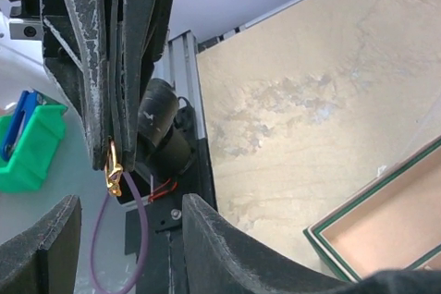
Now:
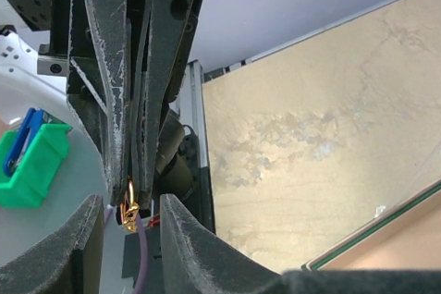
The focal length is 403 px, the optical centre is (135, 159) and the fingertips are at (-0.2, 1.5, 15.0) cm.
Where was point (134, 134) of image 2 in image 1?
[113, 90]
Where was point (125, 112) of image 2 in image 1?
[101, 66]
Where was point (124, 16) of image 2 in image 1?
out of view
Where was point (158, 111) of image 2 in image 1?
[138, 64]
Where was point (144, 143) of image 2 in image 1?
[125, 100]
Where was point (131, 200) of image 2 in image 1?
[113, 161]
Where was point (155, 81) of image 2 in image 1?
[133, 32]
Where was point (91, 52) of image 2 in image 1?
[62, 6]
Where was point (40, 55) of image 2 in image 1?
[12, 18]
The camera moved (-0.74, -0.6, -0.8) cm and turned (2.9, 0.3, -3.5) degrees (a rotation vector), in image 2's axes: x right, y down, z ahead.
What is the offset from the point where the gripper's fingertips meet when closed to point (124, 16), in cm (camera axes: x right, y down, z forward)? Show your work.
In image 1: out of view, so can't triangulate
Depth by eye ≈ 15.8 cm
Right of the camera = (x − centre x) × depth / focal length = (124 − 135) × 15.8 / 403 = -0.4 cm
Down from the camera = (y − centre y) × depth / focal length = (16 − 159) × 15.8 / 403 = -5.6 cm
From the fingertips = (right, down, depth) − fingertips = (-0.4, -5.6, 15.8) − (-0.2, 1.5, 15.0) = (-0.2, -7.1, 0.8) cm
Would the fingertips close on that exact spot? no
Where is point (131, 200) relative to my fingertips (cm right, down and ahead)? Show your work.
In image 1: (113, 161)
Lens distortion: small
With the camera's turn undone = (113, 161) rotated by (-2.9, -0.3, 3.5) degrees = (110, 180)
Shift in x = 110 − 131 = -21 px
Pixels from centre = 110 − 135 = -25 px
Depth = (focal length × move right − pixels from centre × move ahead) / shift = (403 × (-0.74) − (-25) × (-0.8)) / (-21) = (-298.22 − 20) / (-21) = -318.22 / (-21) = 15.2 cm
Right of the camera = (x − centre x) × depth / focal length = (131 − 135) × 15.2 / 403 = -0.2 cm
Down from the camera = (y − centre y) × depth / focal length = (200 − 159) × 15.2 / 403 = 1.5 cm
From the fingertips = (right, down, depth) − fingertips = (-0.2, 1.5, 15.2) − (-0.2, 1.5, 15.0) = (0.0, 0.0, 0.2) cm
Would the fingertips close on that exact spot? yes
